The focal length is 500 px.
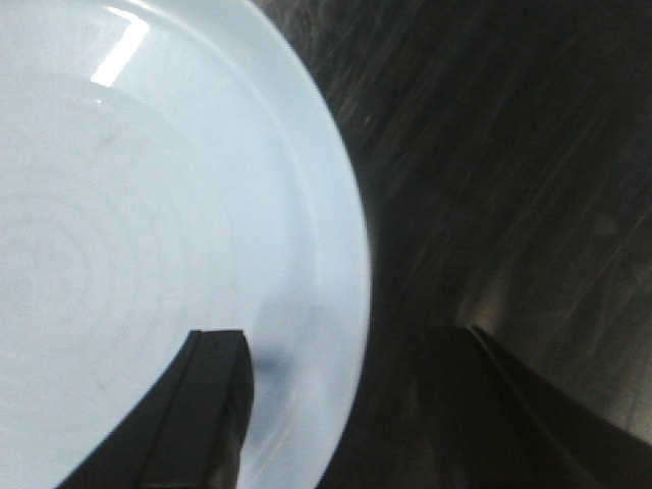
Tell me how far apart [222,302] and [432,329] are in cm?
5.6

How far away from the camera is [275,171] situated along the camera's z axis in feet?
0.428

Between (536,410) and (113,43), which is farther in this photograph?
(113,43)

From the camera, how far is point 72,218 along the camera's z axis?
0.131 metres

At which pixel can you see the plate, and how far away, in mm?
[154,225], 127 mm

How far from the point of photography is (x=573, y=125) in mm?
127

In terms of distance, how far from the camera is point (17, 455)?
0.130 metres

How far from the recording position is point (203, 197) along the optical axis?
0.129m

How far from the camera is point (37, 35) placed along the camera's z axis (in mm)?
125

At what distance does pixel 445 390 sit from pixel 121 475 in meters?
0.052

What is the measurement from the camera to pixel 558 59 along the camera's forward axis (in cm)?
12.6

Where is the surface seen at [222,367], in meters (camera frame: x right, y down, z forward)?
(-0.019, 0.026, 0.093)

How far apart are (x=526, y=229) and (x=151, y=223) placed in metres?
0.094

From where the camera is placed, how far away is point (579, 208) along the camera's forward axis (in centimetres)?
12.9

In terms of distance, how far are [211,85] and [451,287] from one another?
0.080m

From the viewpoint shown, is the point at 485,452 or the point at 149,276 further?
the point at 149,276

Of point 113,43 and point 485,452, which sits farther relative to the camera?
point 113,43

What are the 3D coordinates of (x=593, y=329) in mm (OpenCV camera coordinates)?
(68, 26, 128)
